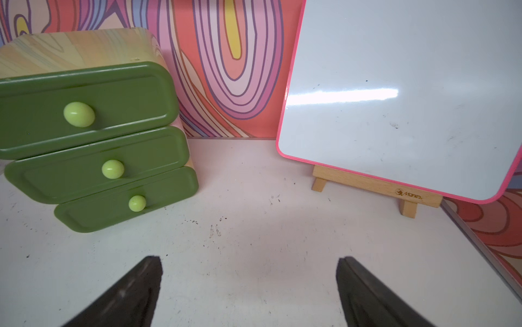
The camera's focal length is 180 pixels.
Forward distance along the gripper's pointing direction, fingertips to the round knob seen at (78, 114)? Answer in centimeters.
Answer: ~12.3 cm
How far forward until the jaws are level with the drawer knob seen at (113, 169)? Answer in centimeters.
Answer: ~14.3 cm
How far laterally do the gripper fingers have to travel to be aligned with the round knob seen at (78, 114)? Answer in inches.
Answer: left: 7.0 in
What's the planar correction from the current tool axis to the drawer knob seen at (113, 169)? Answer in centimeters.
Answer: left: 18.0 cm / down: 2.4 cm
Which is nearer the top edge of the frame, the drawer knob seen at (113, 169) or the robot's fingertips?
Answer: the drawer knob seen at (113, 169)
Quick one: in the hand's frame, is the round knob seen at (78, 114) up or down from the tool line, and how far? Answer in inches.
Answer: up: 1.8 in
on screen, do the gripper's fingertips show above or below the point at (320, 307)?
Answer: above
